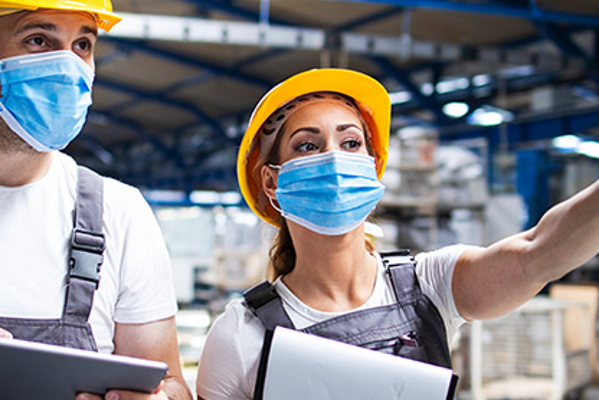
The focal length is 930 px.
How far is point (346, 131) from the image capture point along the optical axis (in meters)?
2.03

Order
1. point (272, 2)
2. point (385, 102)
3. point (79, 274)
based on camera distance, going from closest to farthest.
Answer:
point (79, 274), point (385, 102), point (272, 2)

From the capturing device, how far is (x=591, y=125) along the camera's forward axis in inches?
538

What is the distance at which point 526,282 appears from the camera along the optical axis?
6.07 ft

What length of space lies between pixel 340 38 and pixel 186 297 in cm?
358

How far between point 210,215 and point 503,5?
4.82 metres

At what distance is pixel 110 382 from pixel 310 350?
0.33 metres

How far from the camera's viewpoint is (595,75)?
482 inches

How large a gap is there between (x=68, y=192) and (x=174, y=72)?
1720 centimetres

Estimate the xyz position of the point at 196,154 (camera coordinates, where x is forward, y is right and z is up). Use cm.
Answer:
(2350, -262, 115)

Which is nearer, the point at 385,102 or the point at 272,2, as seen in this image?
the point at 385,102

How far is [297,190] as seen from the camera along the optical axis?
1974 millimetres

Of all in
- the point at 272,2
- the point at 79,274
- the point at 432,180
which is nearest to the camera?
the point at 79,274

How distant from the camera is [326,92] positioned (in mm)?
2089

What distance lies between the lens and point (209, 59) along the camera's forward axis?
1747cm

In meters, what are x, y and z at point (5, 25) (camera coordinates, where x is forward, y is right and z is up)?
(1.84, -0.59, 0.35)

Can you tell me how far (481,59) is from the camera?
12283 millimetres

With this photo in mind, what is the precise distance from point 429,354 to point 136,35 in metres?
8.48

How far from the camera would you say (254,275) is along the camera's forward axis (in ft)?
34.7

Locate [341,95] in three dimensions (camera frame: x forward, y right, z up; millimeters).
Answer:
(2105, 95, 235)

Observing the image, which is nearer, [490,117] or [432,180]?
[432,180]

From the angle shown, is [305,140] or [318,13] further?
[318,13]

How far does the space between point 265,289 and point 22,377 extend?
735 mm
